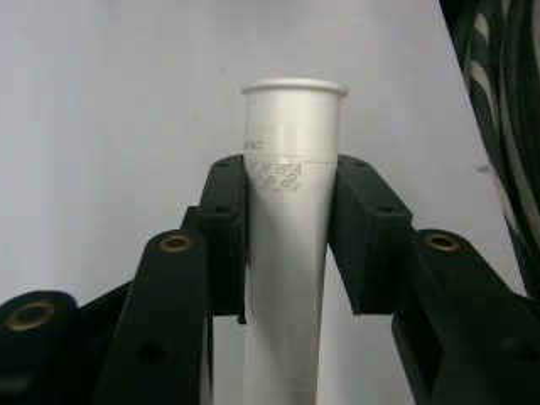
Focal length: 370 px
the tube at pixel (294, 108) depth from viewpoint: 8 cm
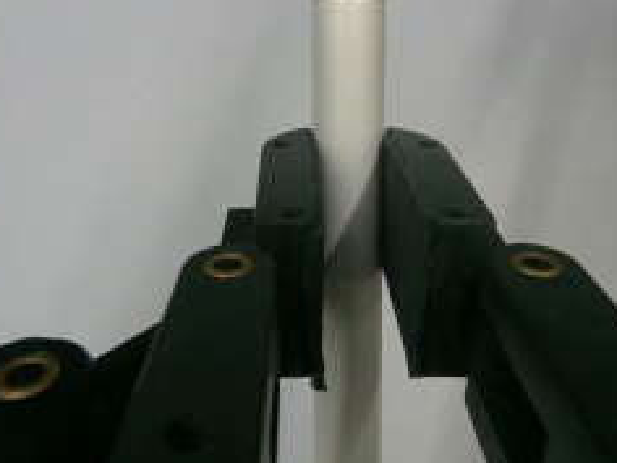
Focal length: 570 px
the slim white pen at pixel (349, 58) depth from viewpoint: 9 cm
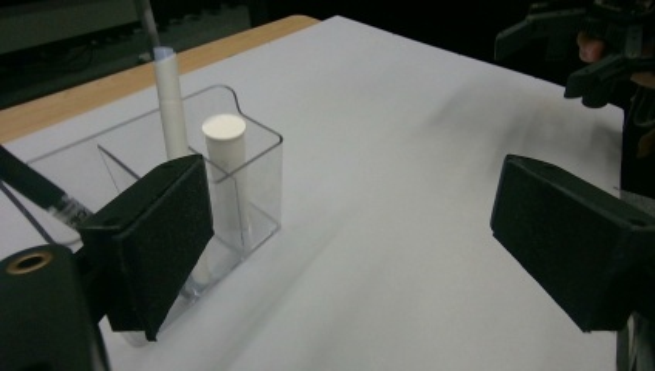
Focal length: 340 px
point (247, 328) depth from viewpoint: 21 cm
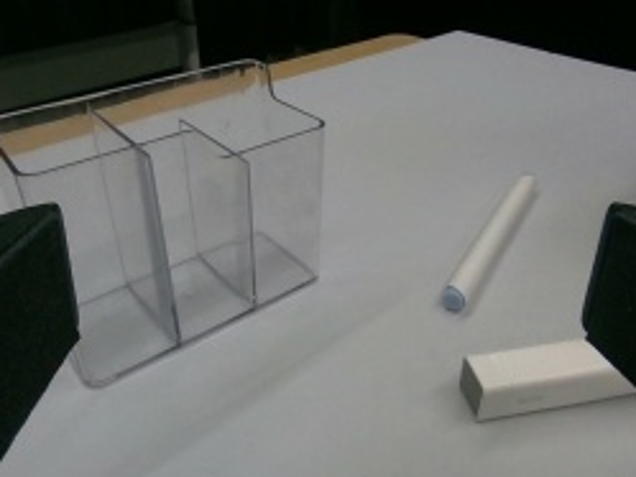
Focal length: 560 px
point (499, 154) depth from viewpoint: 42 cm
